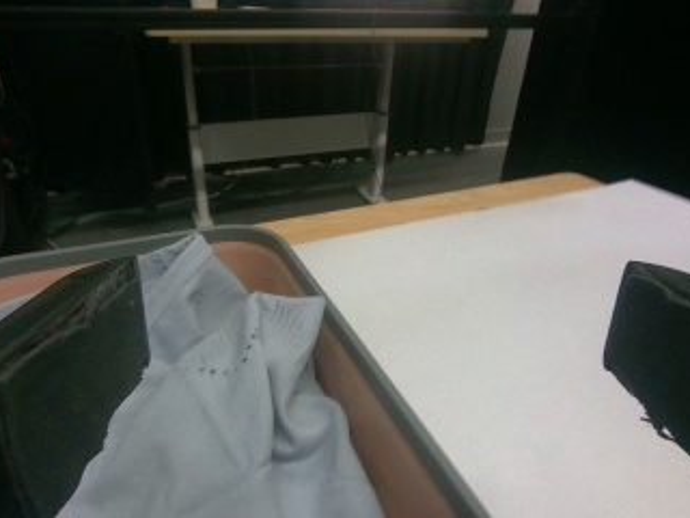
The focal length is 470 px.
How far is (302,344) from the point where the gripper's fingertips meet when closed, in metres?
0.12

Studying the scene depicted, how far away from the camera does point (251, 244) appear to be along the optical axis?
32.0 centimetres

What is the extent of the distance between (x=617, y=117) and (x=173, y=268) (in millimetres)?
1310

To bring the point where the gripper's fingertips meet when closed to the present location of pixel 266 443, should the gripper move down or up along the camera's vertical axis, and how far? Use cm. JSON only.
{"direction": "down", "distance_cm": 6.8}

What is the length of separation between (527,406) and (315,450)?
6.51 inches

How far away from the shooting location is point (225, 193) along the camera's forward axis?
6.688 ft

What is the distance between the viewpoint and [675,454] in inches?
11.19

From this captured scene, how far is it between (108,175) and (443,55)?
1667 mm

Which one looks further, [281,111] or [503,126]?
[503,126]

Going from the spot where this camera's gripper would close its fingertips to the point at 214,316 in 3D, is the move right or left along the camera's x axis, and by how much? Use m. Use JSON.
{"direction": "left", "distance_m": 0.089}

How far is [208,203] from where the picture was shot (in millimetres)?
1949

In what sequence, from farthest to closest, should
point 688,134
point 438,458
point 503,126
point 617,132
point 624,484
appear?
1. point 503,126
2. point 617,132
3. point 688,134
4. point 624,484
5. point 438,458

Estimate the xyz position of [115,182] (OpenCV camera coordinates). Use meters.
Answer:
(-0.859, -0.286, 1.720)

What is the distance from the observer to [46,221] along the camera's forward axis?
5.706 feet

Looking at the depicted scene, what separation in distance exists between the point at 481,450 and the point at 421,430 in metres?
0.12

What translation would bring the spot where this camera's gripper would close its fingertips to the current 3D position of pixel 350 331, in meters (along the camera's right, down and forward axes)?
(-0.004, 0.028, 0.115)

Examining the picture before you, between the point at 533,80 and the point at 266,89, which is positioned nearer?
the point at 533,80

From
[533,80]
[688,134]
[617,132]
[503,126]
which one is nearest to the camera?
[688,134]

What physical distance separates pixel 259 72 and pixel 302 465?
1.78 metres

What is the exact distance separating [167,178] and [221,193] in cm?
22.9

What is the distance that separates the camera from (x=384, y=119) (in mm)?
1886

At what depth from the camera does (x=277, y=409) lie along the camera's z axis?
0.673ft

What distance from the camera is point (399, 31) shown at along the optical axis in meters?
1.40

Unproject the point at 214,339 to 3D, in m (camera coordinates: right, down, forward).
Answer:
(-0.067, 0.042, 0.239)

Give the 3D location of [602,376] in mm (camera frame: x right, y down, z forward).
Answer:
(184, 84, 338)

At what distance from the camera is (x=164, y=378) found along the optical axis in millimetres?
217
